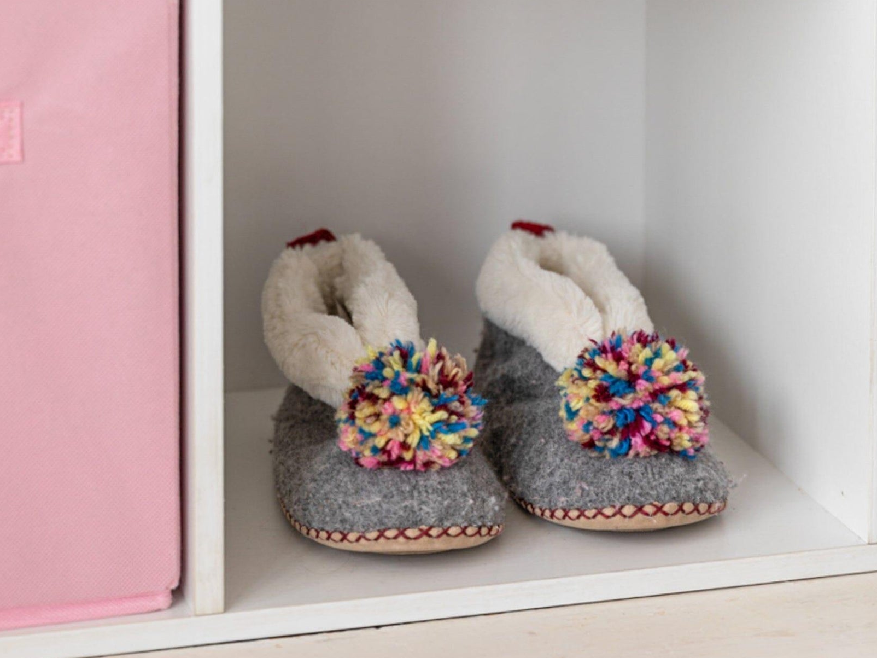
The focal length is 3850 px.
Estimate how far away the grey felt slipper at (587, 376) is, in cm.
177.4
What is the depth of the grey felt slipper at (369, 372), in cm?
174.6
